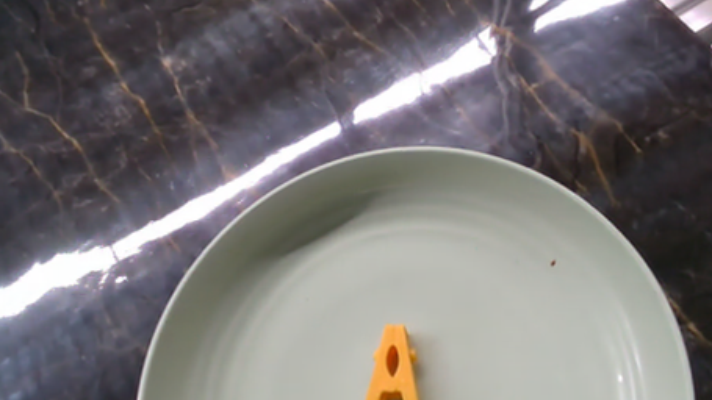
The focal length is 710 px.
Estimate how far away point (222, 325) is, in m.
0.290
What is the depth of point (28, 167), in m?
0.352
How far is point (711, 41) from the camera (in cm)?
33.1
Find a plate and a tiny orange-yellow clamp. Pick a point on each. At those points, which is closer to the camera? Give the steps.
Plate: pixel (427, 238), depth ≈ 30.0 cm
Tiny orange-yellow clamp: pixel (393, 378), depth ≈ 26.8 cm
Depths: 26.8 < 30.0
Closer to the camera: tiny orange-yellow clamp
